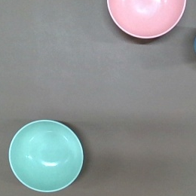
For the green bowl near (x=47, y=154), the width is fourteen centimetres.
